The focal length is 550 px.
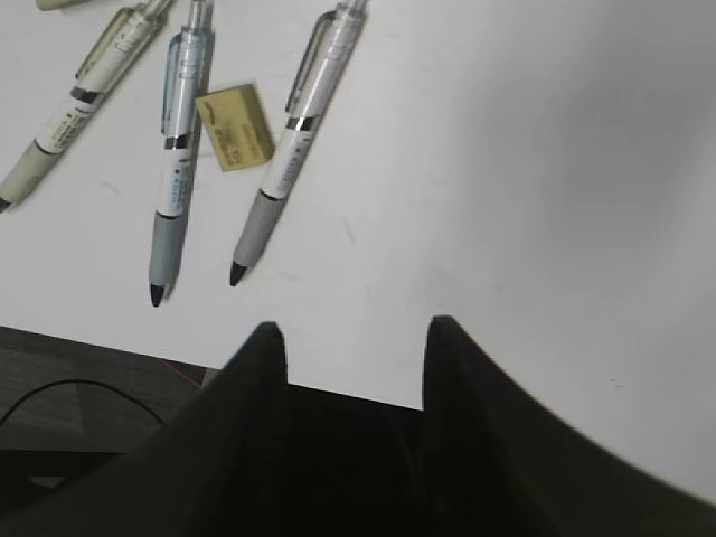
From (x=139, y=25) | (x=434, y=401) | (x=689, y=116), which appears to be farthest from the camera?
(x=139, y=25)

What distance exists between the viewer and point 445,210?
0.23 meters

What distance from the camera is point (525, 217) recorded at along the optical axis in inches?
8.83

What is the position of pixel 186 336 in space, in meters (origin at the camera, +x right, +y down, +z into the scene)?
(-0.091, 0.046, 0.288)

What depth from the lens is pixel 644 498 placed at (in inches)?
2.38

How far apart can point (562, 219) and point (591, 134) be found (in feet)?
0.12

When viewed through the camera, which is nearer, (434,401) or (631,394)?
(434,401)

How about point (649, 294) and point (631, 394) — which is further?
point (631, 394)

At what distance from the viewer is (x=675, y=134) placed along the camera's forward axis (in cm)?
20.1

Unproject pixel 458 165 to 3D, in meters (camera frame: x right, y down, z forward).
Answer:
(0.039, -0.033, 0.220)

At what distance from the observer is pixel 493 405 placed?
84 millimetres

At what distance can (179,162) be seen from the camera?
23.6 centimetres

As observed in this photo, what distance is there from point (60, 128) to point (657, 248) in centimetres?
25.4

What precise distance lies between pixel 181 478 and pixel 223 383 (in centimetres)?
2.5

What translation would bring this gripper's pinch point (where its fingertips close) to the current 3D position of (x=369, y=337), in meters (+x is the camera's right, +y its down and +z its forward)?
(0.006, 0.018, 0.145)

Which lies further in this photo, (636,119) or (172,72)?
(172,72)

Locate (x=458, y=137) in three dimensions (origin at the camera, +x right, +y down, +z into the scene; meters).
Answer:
(0.038, -0.044, 0.216)

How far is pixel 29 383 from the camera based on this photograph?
1.37 m

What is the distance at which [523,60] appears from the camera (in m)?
0.20

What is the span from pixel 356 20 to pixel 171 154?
9.5 centimetres

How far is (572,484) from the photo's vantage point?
0.209 feet

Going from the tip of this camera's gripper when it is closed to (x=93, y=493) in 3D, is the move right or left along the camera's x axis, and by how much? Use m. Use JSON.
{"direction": "left", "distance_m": 0.029}

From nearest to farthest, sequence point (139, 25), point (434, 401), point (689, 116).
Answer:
point (434, 401) < point (689, 116) < point (139, 25)

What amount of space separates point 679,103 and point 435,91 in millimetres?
86

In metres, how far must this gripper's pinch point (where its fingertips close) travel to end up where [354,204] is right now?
0.12

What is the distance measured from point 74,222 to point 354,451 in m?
0.26

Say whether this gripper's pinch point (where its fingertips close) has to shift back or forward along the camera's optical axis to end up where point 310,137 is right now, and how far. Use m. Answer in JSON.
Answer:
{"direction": "forward", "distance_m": 0.103}
